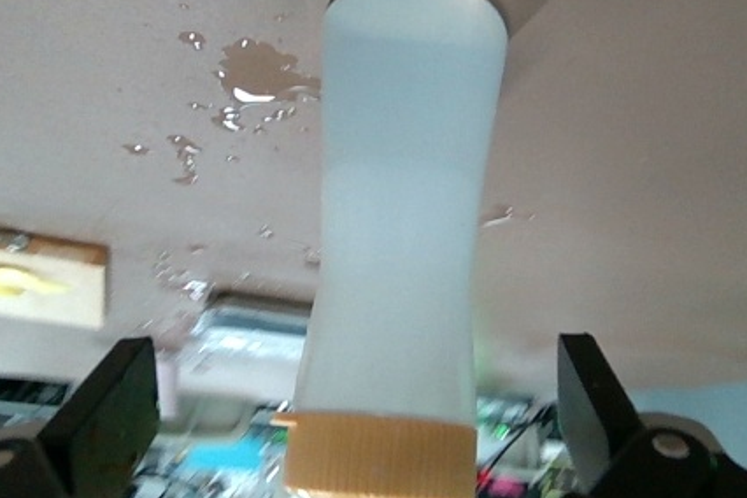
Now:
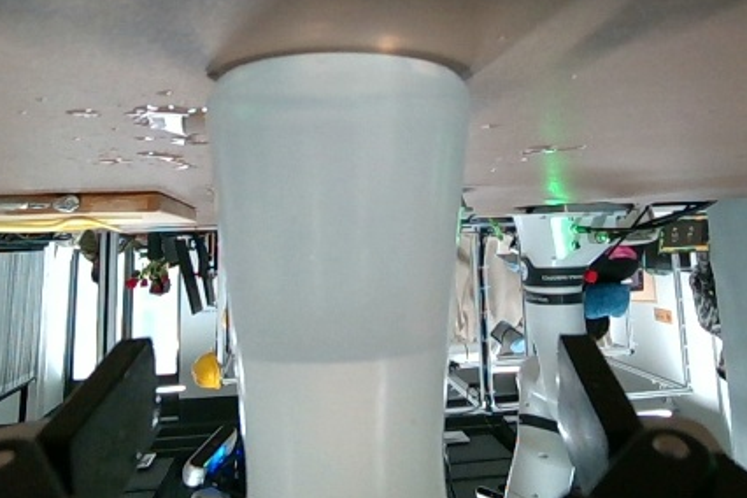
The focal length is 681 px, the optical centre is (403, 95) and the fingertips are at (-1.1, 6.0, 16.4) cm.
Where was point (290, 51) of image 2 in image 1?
out of view
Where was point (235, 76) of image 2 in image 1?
out of view
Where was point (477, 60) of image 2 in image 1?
[519, 16]
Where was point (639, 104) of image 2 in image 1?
[603, 127]
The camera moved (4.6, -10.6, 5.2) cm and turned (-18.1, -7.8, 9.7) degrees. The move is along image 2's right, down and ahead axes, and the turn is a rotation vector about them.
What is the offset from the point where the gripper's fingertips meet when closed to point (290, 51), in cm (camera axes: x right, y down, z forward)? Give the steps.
In image 1: out of view, so can't triangulate
Estimated depth ≈ 15.6 cm
Right of the camera = (x - centre x) * depth / focal length = (290 - 403) * 15.6 / 681 = -2.6 cm
Down from the camera = (y - centre y) * depth / focal length = (51 - 95) * 15.6 / 681 = -1.0 cm
From the fingertips = (right, down, depth) - fingertips = (-2.6, -1.0, 15.6) - (-1.1, 6.0, 16.4) = (-1.5, -7.0, -0.8) cm
Would the fingertips close on that exact spot? no
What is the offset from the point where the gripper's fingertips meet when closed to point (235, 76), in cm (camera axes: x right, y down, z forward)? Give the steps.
In image 1: out of view, so can't triangulate
Estimated depth ≈ 16.8 cm
Right of the camera = (x - centre x) * depth / focal length = (235 - 403) * 16.8 / 681 = -4.1 cm
Down from the camera = (y - centre y) * depth / focal length = (76 - 95) * 16.8 / 681 = -0.5 cm
From the fingertips = (right, down, depth) - fingertips = (-4.1, -0.5, 16.8) - (-1.1, 6.0, 16.4) = (-3.0, -6.5, 0.4) cm
Would the fingertips close on that exact spot? no
